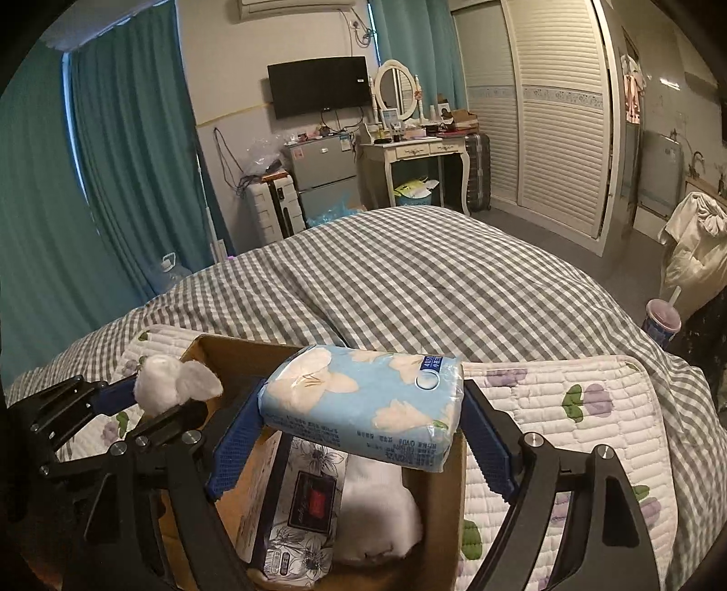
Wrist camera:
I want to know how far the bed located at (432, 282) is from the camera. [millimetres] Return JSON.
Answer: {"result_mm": 380}
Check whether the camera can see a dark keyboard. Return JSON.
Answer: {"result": false}
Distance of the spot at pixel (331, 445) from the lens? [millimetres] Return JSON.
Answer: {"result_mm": 90}
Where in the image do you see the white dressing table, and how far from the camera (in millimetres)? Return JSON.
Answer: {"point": [418, 150], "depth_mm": 1701}
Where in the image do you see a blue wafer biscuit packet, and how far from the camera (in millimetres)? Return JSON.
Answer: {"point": null, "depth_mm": null}
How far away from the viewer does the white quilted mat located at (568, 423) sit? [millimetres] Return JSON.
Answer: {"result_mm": 201}
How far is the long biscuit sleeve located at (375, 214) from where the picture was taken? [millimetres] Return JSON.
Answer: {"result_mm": null}
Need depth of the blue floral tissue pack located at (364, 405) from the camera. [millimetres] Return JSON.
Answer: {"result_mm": 89}
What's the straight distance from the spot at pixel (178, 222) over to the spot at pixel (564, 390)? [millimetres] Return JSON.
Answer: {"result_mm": 2199}
